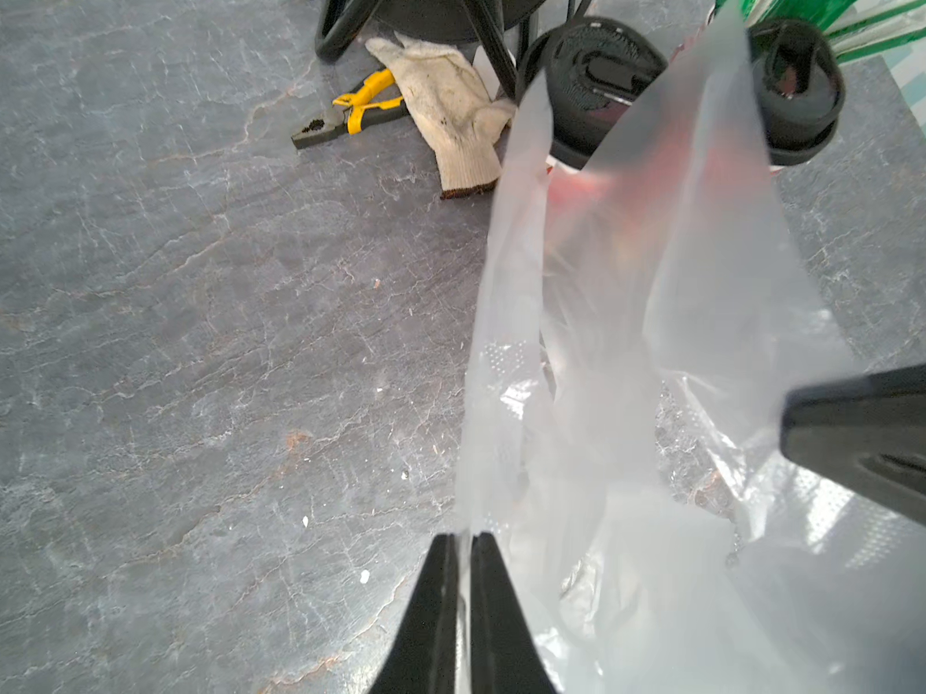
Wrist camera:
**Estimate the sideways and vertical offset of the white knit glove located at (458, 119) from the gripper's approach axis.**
0.1 centimetres left, then 9.6 centimetres up.

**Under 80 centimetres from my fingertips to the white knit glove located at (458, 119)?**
Yes.

